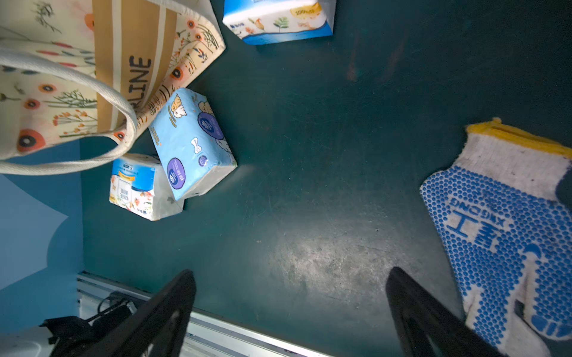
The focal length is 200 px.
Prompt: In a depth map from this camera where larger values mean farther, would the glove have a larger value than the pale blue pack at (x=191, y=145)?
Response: No

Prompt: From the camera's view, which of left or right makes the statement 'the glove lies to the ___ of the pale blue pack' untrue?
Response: Left

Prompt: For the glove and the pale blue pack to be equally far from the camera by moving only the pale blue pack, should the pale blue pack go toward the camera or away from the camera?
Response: Toward the camera

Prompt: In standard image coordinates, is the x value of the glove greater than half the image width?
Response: Yes

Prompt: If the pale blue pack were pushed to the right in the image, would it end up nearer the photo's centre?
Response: Yes

